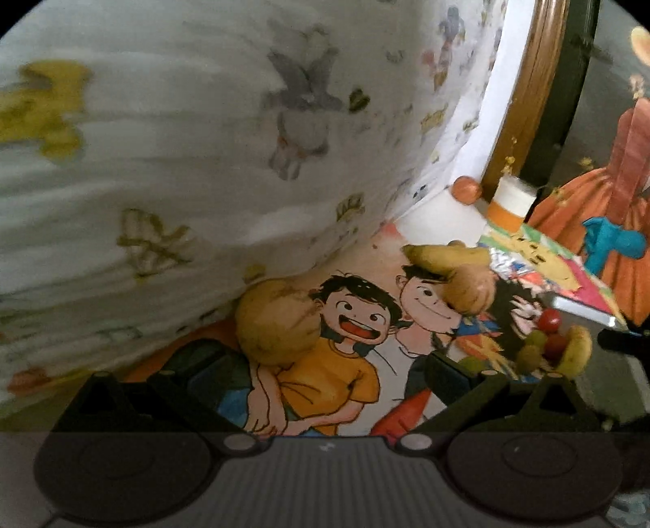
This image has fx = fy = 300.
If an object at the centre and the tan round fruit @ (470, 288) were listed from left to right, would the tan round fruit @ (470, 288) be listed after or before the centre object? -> after
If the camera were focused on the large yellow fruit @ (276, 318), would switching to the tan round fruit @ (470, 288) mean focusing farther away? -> yes
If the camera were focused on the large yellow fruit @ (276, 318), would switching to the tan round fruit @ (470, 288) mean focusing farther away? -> yes
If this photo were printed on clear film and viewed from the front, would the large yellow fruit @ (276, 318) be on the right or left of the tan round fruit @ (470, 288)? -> left
